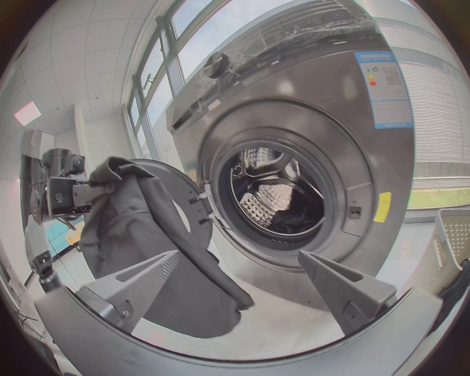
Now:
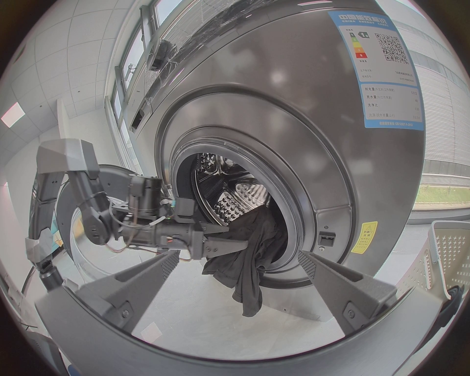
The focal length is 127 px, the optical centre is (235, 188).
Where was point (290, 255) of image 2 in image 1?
[327, 231]
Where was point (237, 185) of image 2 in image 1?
[260, 186]
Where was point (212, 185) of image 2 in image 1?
[239, 185]
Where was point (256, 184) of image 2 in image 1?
[278, 185]
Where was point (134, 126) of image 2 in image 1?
[175, 127]
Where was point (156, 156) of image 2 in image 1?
[198, 154]
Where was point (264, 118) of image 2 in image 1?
[309, 121]
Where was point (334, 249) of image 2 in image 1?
[361, 221]
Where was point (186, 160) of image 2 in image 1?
[233, 156]
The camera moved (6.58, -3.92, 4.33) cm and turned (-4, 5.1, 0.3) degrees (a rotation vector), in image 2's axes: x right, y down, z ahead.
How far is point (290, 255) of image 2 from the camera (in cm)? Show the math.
In image 1: (327, 231)
Lens distortion: too large to triangulate
Estimated depth ≈ 19.1 cm
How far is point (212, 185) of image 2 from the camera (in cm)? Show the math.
In image 1: (239, 185)
Lens distortion: small
Corrected for the turn = (239, 185) rotated by (4, -5.1, -0.3) degrees = (228, 176)
Shift in x = 228 - 212 = 16 px
Pixels from centre = 228 - 235 = -7 px
Depth = (focal length × move right - pixels from centre × move ahead) / shift = (127 × 6.58 - (-7) × 4.33) / 16 = (835.66 - (-30.31)) / 16 = 865.97 / 16 = 54.1 cm
